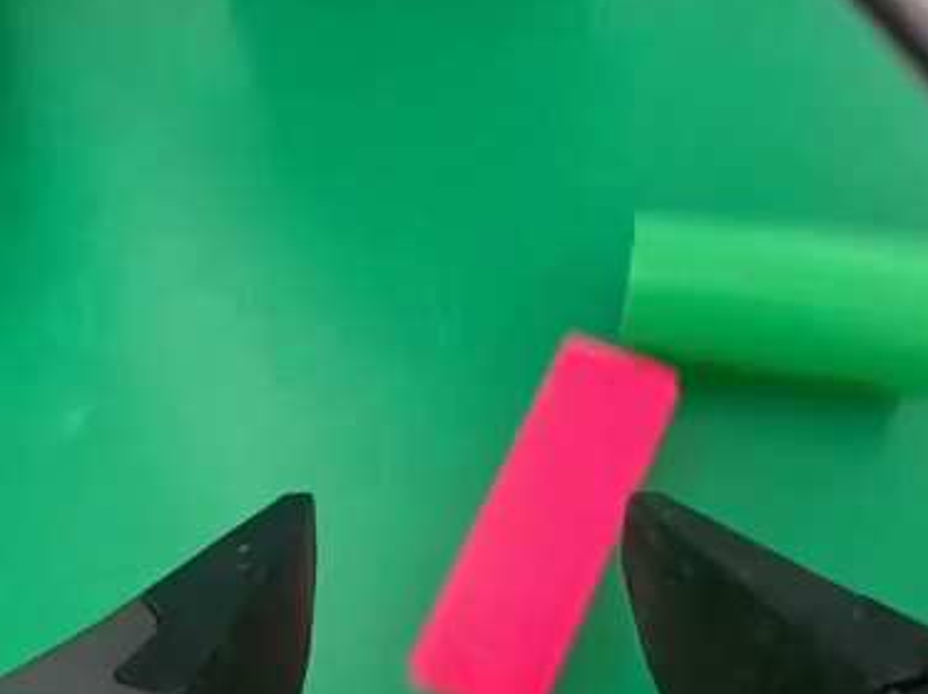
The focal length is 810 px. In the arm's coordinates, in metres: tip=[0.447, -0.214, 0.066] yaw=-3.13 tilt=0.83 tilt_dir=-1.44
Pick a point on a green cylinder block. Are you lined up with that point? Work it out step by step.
Green cylinder block: pixel (797, 302)
Going straight down, the gripper lands at: (486, 610)
Error right in the image ≈ 0.059 m
Error up in the image ≈ 0.050 m
Image right, in the arm's axes = (cos(yaw), sin(yaw)) = (cos(-3.13), sin(-3.13)) = (-1.000, -0.012)
Image up, in the arm's axes = (-sin(yaw), cos(yaw)) = (0.012, -1.000)
Move = error right × image right + error up × image up = 0.059 × (-1.000, -0.012) + 0.050 × (0.012, -1.000) = (-0.058, -0.051) m
New position = tip + move = (0.447, -0.214) + (-0.058, -0.051) = (0.389, -0.265) m
Distance to move = √((-0.058)² + (-0.051)²) = 0.077 m
Lined up (within 0.02 m)? 0.077 ≥ 0.02, so no
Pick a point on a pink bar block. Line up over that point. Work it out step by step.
Pink bar block: pixel (546, 541)
Going straight down, the gripper lands at: (486, 610)
Error right in the image ≈ 0.011 m
Error up in the image ≈ 0.012 m
Image right, in the arm's axes = (cos(yaw), sin(yaw)) = (cos(-3.13), sin(-3.13)) = (-1.000, -0.012)
Image up, in the arm's axes = (-sin(yaw), cos(yaw)) = (0.012, -1.000)
Move = error right × image right + error up × image up = 0.011 × (-1.000, -0.012) + 0.012 × (0.012, -1.000) = (-0.011, -0.012) m
New position = tip + move = (0.447, -0.214) + (-0.011, -0.012) = (0.436, -0.226) m
Distance to move = √((-0.011)² + (-0.012)²) = 0.016 m
Lined up to begin with (within 0.02 m)? 0.016 < 0.02, so yes
